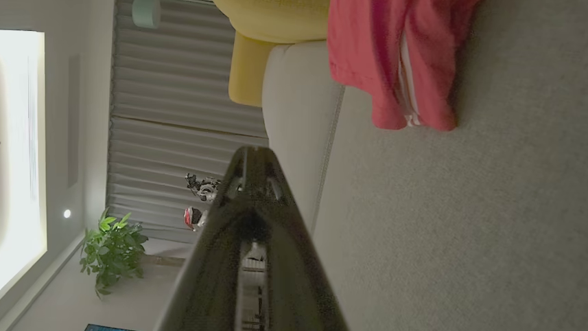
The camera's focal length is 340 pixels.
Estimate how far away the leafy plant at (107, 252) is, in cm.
333.6
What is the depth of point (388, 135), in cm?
29.9
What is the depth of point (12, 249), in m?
2.968
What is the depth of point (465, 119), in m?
0.207
